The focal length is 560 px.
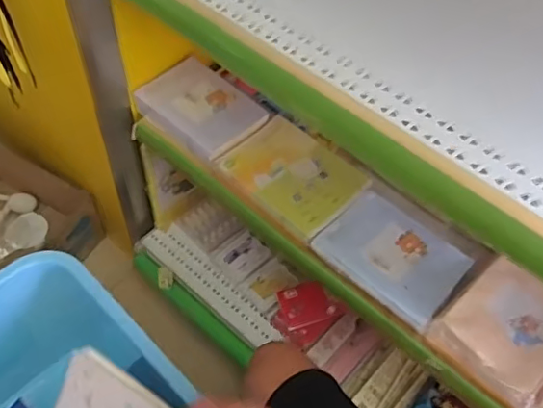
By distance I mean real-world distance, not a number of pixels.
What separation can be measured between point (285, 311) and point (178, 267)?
0.767 feet

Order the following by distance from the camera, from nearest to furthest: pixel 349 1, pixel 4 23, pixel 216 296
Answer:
pixel 4 23 → pixel 349 1 → pixel 216 296

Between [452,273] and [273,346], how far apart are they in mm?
247

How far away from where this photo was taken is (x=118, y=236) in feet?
4.11

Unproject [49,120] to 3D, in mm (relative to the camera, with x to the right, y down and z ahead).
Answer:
(-417, -156, 1043)

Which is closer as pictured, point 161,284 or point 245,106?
point 245,106

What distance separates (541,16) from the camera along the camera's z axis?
662 millimetres

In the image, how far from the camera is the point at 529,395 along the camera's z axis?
62.5 cm

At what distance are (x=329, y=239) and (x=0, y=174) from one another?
36.74 inches

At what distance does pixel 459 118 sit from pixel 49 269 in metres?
0.61

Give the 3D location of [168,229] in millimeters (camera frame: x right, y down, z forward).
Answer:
(-206, 51, 1117)

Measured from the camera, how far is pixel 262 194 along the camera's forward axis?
2.567ft

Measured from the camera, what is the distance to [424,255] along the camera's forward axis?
2.406ft

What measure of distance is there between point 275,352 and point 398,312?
0.538ft

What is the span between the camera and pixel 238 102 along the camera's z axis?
86.7 cm

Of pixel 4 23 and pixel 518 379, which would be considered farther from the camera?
pixel 4 23

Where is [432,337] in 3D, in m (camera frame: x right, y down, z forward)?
(0.196, 0.162, 0.676)

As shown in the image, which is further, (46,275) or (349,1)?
(349,1)

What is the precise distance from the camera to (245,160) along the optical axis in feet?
2.68

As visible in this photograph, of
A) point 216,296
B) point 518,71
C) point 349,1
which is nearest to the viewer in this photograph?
point 518,71

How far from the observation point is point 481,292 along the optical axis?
0.68 meters

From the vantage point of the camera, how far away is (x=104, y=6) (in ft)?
2.34

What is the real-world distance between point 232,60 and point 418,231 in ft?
1.15
